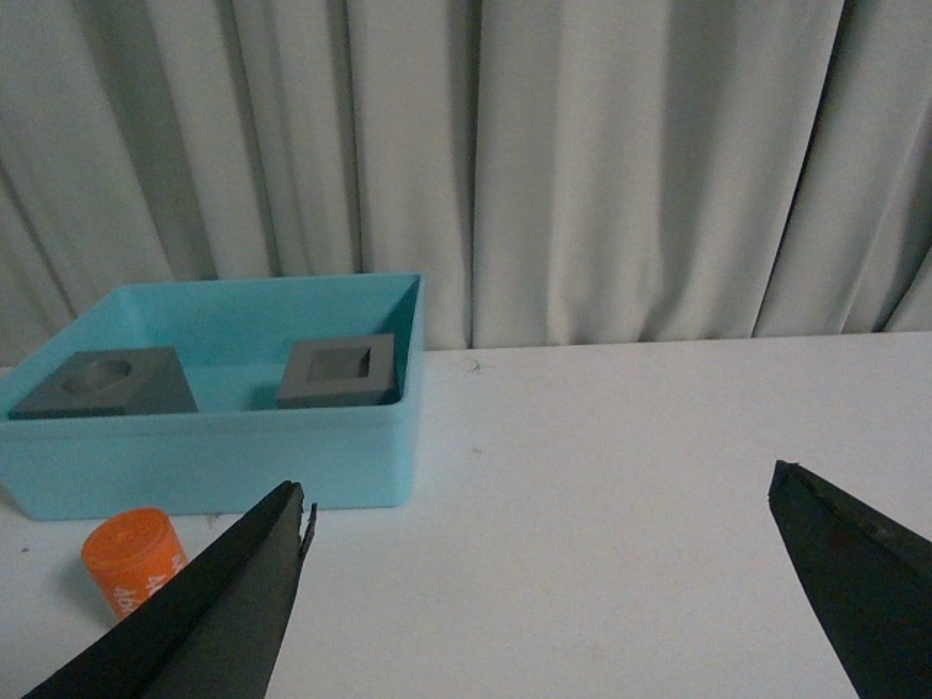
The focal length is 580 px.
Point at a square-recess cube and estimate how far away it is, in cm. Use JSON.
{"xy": [341, 372], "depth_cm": 48.1}
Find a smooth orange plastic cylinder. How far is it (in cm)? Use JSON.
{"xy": [131, 554], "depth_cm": 31.7}
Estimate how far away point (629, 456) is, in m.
0.50
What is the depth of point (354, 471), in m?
0.43
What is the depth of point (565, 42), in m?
0.48
